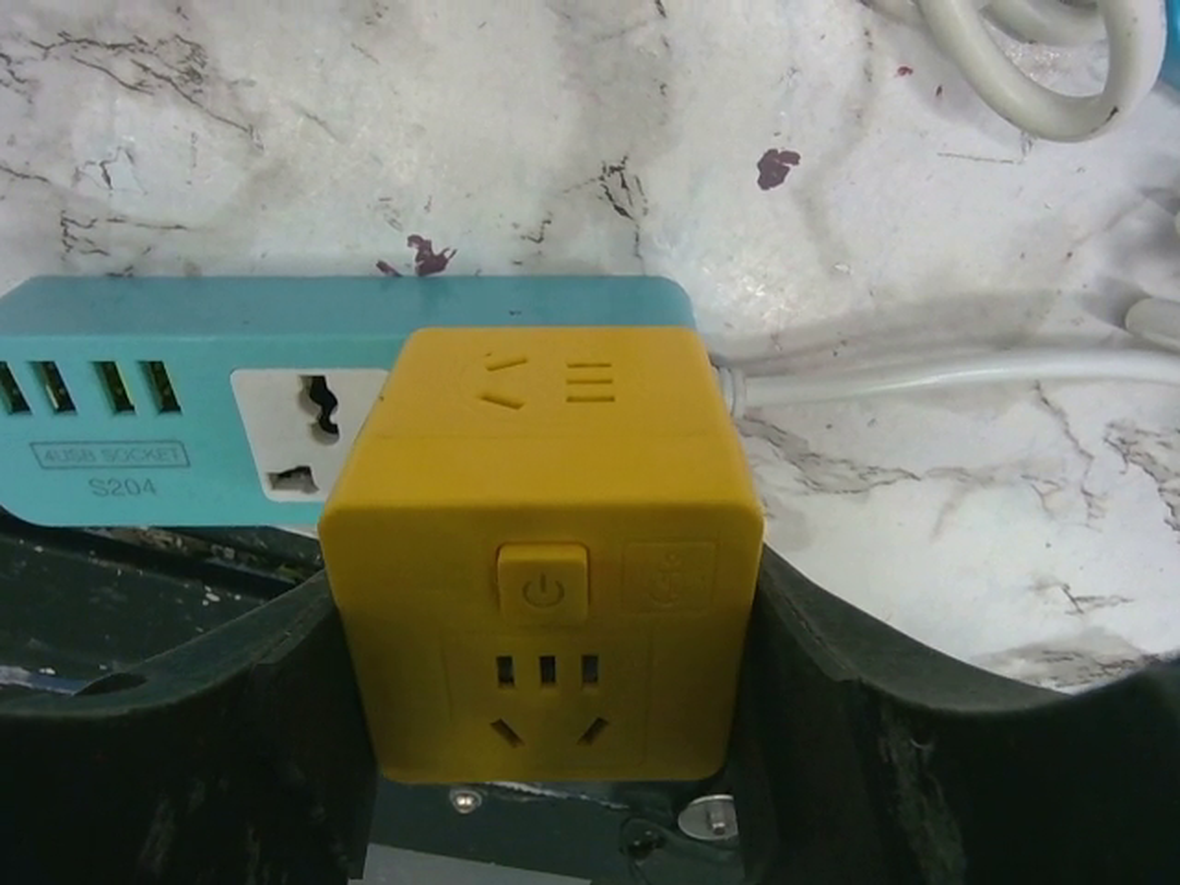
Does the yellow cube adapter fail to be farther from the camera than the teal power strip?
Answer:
yes
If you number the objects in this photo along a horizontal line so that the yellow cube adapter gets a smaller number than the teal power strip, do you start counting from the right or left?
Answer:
right
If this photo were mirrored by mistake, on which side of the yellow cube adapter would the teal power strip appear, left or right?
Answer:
right
